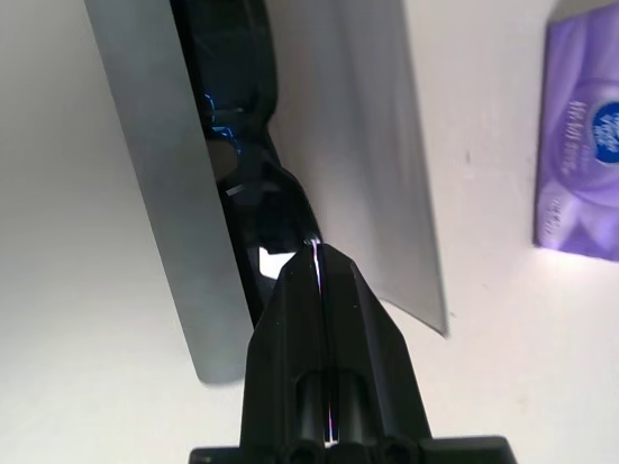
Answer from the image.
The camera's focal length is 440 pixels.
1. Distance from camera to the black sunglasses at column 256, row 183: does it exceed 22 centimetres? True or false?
False.
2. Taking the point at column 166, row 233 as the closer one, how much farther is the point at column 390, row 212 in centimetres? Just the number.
3
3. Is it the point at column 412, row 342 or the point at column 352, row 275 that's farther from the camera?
point at column 412, row 342
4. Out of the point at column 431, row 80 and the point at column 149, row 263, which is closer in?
point at column 149, row 263
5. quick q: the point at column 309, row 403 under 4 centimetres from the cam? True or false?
False.
